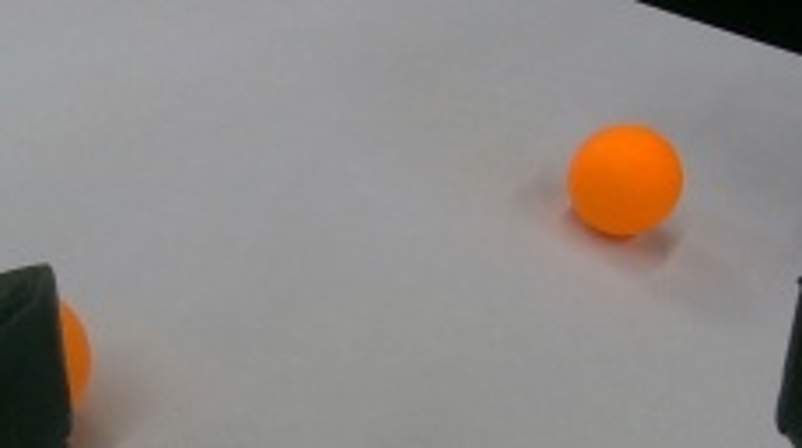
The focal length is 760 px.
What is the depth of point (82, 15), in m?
0.391
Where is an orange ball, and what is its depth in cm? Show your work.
Location: (628, 162)
Edges: (569, 182), (681, 182)
Apparent span = 681 − 569 = 112 px
Real span ≈ 3.8 cm
Depth = focal length × real span / apparent span = 760 × 3.8 / 112 = 25.8 cm
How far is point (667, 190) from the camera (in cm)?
26.4
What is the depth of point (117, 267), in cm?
24.2
